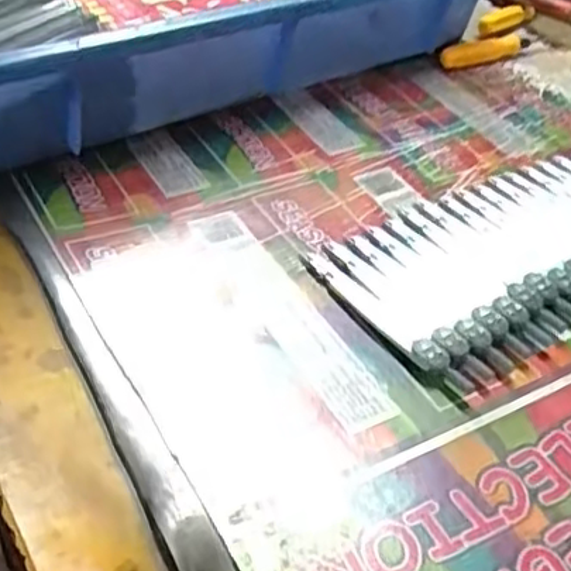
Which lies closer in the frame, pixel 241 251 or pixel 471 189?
pixel 241 251

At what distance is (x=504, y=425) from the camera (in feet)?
1.198

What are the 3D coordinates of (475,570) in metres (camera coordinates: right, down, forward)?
(0.072, 0.108, 0.311)

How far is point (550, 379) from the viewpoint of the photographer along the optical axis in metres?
0.389

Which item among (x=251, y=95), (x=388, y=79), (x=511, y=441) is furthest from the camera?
(x=388, y=79)

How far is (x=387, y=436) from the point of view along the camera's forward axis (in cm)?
35.2

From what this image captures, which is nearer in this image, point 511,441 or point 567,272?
point 511,441

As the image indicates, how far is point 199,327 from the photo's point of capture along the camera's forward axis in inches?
14.66

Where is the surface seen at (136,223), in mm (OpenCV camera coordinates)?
(-81, -33, 421)

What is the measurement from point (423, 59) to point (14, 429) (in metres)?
0.411

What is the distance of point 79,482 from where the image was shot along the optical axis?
30.6 cm

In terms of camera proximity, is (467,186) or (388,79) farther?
(388,79)

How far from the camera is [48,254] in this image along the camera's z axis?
1.285ft

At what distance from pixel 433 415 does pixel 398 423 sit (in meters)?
0.017

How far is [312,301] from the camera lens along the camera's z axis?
401 millimetres

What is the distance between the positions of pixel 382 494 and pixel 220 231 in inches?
6.71

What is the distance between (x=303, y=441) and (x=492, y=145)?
10.98 inches

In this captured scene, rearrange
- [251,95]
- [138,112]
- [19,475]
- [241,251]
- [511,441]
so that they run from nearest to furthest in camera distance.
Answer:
1. [19,475]
2. [511,441]
3. [241,251]
4. [138,112]
5. [251,95]

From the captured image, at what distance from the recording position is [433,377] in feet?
1.226

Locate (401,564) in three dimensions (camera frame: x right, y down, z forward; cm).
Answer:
(4.3, 10.5, 30.7)

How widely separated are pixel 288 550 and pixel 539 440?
130 mm

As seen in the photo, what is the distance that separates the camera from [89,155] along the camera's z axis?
0.455 meters

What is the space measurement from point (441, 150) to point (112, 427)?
0.962ft
